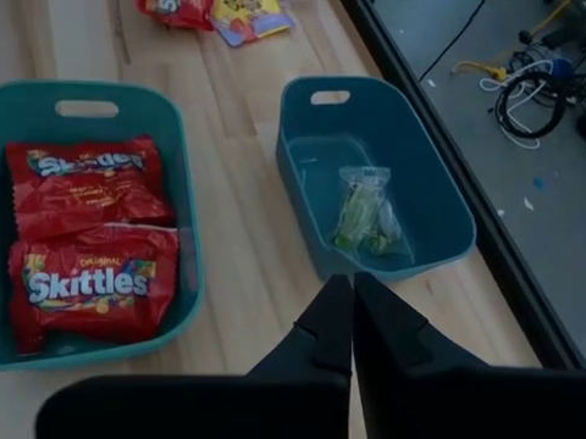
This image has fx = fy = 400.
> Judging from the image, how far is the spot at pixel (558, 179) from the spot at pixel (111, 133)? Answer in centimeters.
~201.2 cm.
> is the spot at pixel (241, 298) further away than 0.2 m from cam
Yes.
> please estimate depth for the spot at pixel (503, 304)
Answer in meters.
~0.305 m.
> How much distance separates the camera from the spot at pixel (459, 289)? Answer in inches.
~11.8 in.
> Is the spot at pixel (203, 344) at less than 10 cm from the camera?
No.
